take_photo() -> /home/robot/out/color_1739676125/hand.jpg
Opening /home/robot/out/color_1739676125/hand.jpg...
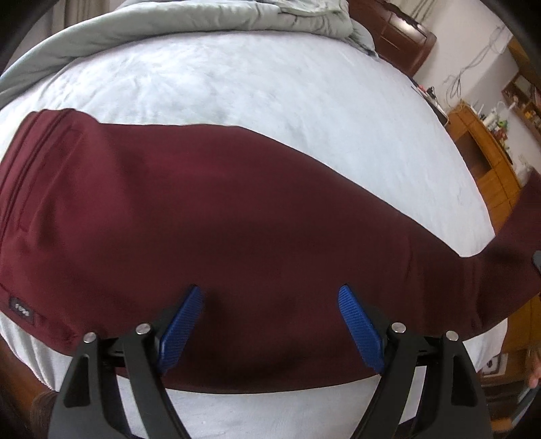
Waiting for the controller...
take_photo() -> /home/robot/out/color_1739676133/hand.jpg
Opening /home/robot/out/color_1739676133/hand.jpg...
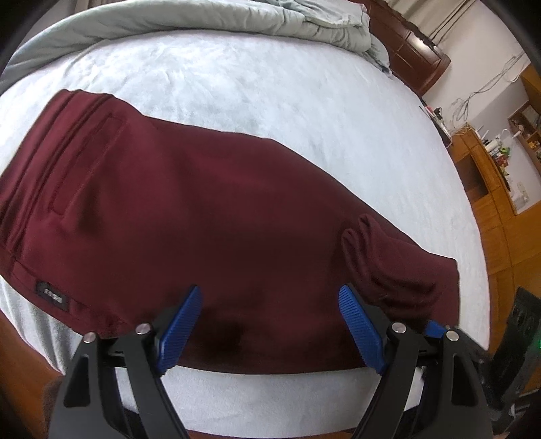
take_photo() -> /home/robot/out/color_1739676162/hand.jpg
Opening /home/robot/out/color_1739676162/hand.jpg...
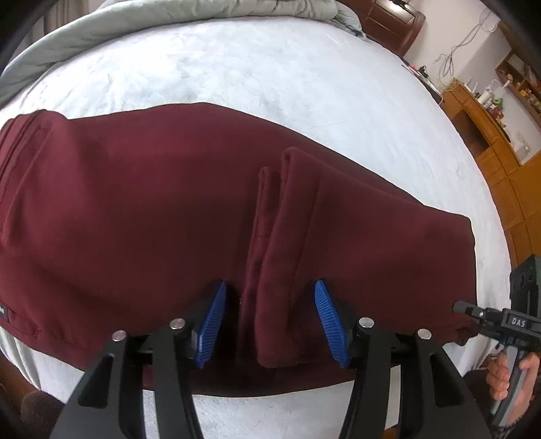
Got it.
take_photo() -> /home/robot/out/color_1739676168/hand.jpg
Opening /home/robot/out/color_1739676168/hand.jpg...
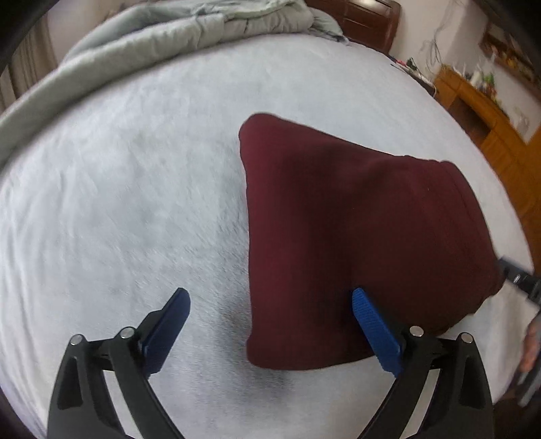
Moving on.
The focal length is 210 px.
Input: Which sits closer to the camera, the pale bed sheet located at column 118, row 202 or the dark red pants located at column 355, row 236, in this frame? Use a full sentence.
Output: Looking at the pale bed sheet located at column 118, row 202 and the dark red pants located at column 355, row 236, the camera sits closer to the dark red pants.
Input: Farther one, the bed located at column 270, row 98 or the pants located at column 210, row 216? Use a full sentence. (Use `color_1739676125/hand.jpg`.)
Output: Between the bed located at column 270, row 98 and the pants located at column 210, row 216, the one lying at greater depth is the bed.
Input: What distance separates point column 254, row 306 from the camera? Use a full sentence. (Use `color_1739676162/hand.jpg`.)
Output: The camera's distance to point column 254, row 306 comes out to 11.2 centimetres.
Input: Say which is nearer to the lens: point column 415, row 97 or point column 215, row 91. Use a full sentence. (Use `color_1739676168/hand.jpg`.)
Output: Point column 415, row 97 and point column 215, row 91 differ in depth, and the closer of them is point column 215, row 91.
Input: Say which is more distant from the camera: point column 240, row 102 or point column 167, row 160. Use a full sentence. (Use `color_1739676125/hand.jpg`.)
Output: Of the pair point column 240, row 102 and point column 167, row 160, the one farther out is point column 240, row 102.
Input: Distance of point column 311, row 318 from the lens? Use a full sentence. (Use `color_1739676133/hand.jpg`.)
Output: The camera depth at point column 311, row 318 is 16.7 centimetres.
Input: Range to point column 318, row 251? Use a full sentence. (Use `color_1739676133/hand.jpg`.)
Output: The camera depth at point column 318, row 251 is 19.5 centimetres.
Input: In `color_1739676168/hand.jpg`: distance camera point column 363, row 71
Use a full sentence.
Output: Point column 363, row 71 appears at a camera distance of 54.2 centimetres.
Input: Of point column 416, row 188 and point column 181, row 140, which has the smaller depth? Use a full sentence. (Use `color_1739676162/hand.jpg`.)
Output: Of point column 416, row 188 and point column 181, row 140, the one in front from the camera's view is point column 181, row 140.
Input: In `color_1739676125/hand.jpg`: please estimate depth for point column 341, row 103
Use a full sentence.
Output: The camera sees point column 341, row 103 at a depth of 36.4 centimetres.
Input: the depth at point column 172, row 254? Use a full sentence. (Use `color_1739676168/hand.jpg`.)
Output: Point column 172, row 254 appears at a camera distance of 16.7 centimetres.
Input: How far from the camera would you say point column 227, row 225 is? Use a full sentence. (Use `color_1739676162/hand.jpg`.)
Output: Seen from the camera, point column 227, row 225 lies at a depth of 12.6 centimetres.
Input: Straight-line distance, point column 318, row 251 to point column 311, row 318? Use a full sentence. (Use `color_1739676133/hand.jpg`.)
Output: The distance separating point column 318, row 251 and point column 311, row 318 is roughly 6.4 centimetres.
